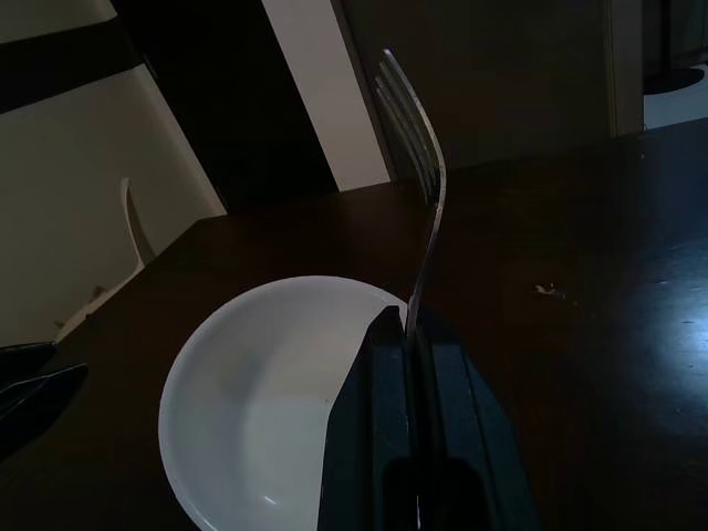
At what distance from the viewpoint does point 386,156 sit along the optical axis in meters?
0.94

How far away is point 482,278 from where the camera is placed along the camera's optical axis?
375mm

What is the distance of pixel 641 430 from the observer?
223mm

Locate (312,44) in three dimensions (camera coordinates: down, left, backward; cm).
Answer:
(-40.7, 7.9, -84.6)

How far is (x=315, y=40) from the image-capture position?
0.84 metres

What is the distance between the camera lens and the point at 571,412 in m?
0.24

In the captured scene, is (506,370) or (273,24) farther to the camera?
(273,24)

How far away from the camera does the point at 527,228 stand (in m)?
0.42

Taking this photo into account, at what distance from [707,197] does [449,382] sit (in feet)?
1.33

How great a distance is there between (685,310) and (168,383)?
0.979 ft

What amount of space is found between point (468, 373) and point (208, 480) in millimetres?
139

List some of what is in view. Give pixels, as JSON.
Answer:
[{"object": "fork", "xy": [428, 177]}]

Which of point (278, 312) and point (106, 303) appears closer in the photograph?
point (278, 312)

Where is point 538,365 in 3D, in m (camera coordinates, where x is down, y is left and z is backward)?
(0.066, -0.114, -0.278)

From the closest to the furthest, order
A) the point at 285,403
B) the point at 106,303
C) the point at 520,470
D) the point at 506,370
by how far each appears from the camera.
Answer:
the point at 520,470
the point at 285,403
the point at 506,370
the point at 106,303

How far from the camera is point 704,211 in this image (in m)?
0.35

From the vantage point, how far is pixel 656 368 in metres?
0.25

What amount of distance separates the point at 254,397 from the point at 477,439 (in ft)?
0.51
